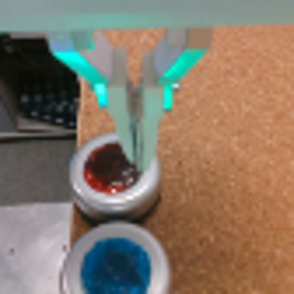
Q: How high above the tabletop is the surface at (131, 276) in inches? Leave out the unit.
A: 1.7
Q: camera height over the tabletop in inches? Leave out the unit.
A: 10.5
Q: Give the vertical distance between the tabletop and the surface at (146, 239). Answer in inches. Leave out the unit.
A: 1.5
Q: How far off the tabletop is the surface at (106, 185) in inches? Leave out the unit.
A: 1.6
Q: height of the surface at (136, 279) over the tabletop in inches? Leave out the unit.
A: 1.7
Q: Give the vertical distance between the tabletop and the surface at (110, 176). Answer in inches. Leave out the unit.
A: 1.6
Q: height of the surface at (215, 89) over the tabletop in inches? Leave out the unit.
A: 0.0
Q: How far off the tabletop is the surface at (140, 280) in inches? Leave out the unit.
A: 1.7
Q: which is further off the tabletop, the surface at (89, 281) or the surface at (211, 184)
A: surface at (89, 281)
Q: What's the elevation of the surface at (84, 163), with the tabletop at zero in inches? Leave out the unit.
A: 1.5
